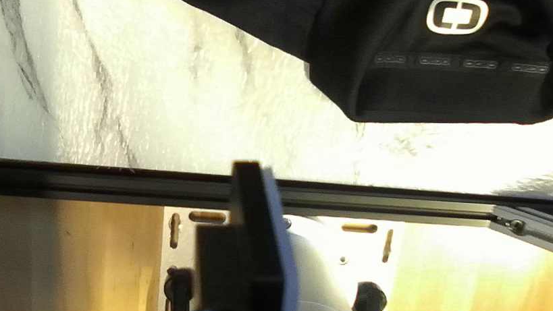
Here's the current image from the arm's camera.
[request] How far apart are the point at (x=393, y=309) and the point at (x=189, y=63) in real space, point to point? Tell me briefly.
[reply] I get 0.264 meters.
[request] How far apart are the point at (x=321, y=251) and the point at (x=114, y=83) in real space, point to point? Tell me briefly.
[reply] I get 0.204 meters.
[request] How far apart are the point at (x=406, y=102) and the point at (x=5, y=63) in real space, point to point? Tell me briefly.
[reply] I get 0.285 meters.
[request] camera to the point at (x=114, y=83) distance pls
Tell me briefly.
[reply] 0.521 meters.
